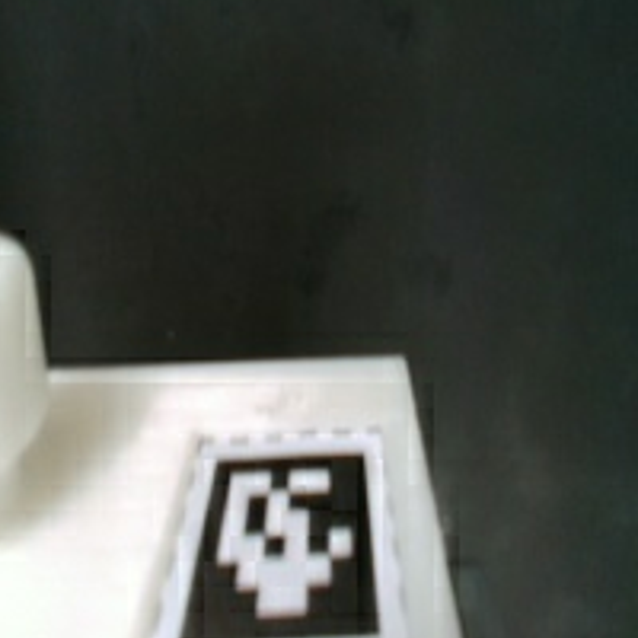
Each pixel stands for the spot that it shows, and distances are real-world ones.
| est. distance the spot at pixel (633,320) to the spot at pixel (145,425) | 5.0 in |
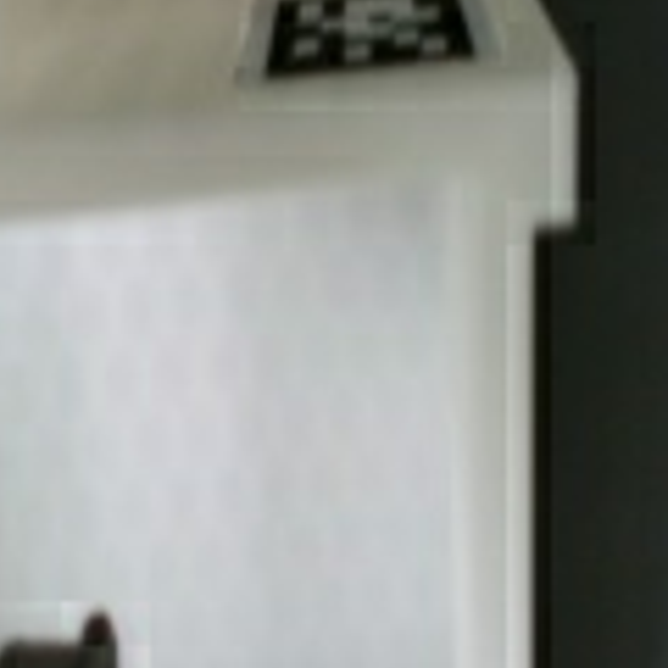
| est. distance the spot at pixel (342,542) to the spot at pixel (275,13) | 2.0 in |
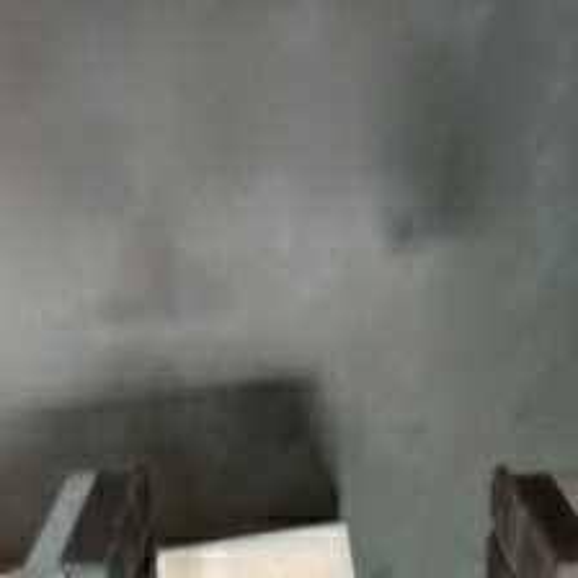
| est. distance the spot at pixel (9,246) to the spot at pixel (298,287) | 2.4 in |
